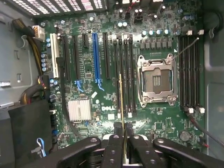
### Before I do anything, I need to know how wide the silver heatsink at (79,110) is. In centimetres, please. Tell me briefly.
From the image, the width of the silver heatsink at (79,110) is estimated at 4.6 cm.

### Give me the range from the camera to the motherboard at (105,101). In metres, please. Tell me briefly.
The depth of the motherboard at (105,101) is 0.285 m.

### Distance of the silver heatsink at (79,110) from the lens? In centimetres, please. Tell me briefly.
Looking through the camera, the silver heatsink at (79,110) is about 28.2 cm away.

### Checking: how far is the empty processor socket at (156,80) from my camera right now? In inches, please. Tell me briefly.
The empty processor socket at (156,80) is at a depth of 10.7 in.

